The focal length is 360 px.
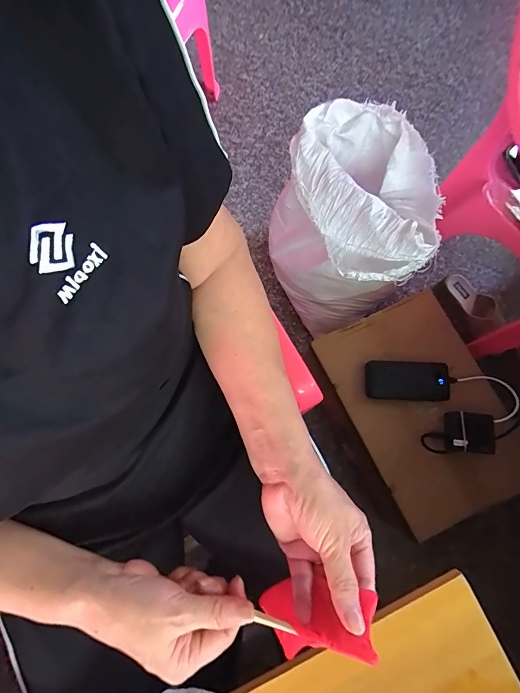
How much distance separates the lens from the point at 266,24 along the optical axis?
1155 mm

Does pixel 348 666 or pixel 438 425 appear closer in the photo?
pixel 348 666

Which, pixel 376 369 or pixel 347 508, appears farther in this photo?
pixel 376 369

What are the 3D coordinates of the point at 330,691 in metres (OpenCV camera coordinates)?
(0.065, 0.320, 0.335)

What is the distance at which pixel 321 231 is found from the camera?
670 millimetres

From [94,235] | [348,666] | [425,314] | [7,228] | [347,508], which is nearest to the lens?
[7,228]

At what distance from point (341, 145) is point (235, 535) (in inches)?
26.12

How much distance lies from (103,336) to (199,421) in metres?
0.174

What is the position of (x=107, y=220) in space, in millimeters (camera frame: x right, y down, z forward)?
(-75, -62, 178)

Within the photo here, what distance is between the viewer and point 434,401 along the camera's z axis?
2.305ft

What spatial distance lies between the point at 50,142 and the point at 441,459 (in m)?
0.724

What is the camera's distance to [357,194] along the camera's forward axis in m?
0.613

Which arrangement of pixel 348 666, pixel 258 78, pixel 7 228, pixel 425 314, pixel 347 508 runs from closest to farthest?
pixel 7 228 < pixel 347 508 < pixel 348 666 < pixel 425 314 < pixel 258 78

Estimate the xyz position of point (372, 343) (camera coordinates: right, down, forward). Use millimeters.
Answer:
(224, -5, 720)

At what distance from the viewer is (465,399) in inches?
27.48

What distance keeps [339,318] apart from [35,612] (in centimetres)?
73.6

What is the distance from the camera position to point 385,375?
0.702m

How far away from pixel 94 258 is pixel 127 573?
25.4 centimetres

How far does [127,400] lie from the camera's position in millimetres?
236

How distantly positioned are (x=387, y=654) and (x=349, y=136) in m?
0.730

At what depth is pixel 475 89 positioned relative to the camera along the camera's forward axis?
121.1 centimetres

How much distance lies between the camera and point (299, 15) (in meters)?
1.206

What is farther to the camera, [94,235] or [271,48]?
[271,48]
